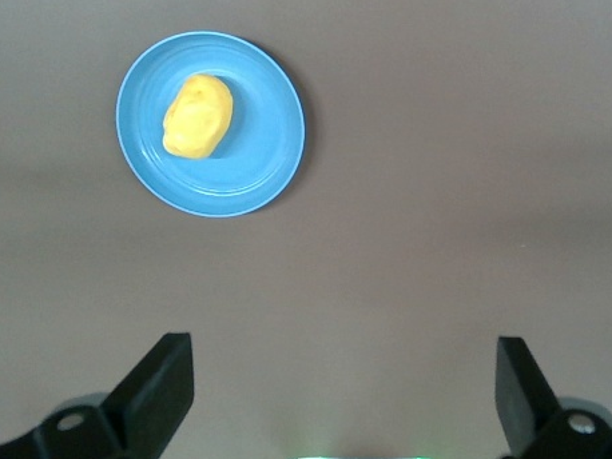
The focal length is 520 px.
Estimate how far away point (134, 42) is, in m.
0.541
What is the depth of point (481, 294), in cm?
60.3
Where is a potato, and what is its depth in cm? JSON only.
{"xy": [198, 116], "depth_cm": 50.7}
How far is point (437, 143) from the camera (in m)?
0.561
